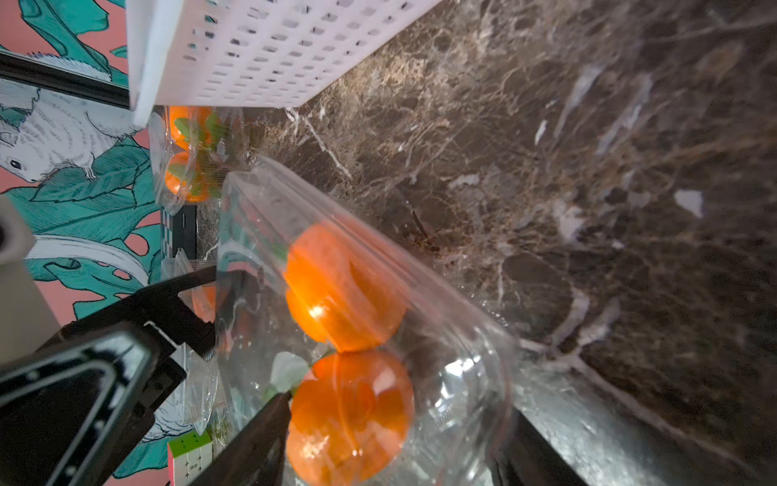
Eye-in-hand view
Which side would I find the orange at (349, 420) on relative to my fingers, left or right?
left
